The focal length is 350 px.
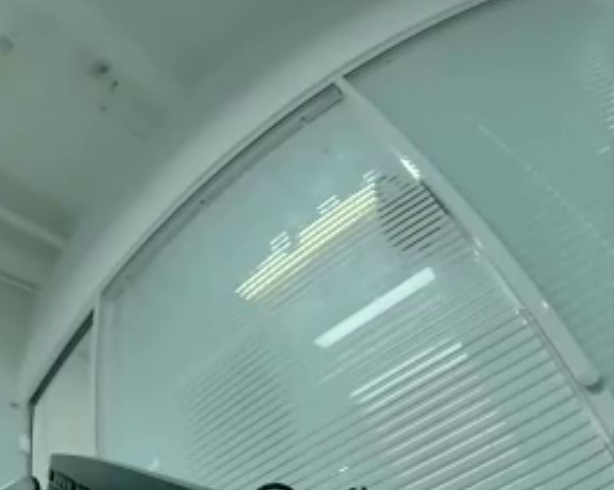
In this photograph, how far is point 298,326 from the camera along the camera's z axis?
2.384ft

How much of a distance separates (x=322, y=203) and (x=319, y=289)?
9.89 inches

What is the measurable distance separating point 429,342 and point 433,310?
0.060m

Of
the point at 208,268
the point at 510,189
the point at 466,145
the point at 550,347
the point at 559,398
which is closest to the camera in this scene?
the point at 559,398

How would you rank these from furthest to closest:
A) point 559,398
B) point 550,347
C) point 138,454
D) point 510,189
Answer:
point 138,454, point 510,189, point 550,347, point 559,398

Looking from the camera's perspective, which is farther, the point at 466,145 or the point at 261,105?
the point at 261,105

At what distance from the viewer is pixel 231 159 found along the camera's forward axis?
4.266ft

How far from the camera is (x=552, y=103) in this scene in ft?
2.249

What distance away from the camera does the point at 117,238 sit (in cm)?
154.9

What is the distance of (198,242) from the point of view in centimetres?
117.4

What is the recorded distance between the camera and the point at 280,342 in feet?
2.402

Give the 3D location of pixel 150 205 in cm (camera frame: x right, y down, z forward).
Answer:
(-62.0, -17.8, 148.7)

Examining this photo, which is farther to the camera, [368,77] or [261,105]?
[261,105]

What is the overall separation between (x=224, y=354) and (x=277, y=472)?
13.01 inches

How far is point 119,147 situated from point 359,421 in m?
2.313

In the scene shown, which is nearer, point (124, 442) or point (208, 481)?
point (208, 481)

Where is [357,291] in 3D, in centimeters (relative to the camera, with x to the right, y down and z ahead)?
(9.5, 8.7, 68.9)

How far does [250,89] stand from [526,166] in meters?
1.256

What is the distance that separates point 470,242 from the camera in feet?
1.969

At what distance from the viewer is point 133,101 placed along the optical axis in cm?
221.1

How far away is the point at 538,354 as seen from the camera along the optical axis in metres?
0.420

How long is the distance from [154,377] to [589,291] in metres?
1.043

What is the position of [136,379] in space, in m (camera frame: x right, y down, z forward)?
(-0.529, 0.362, 1.006)
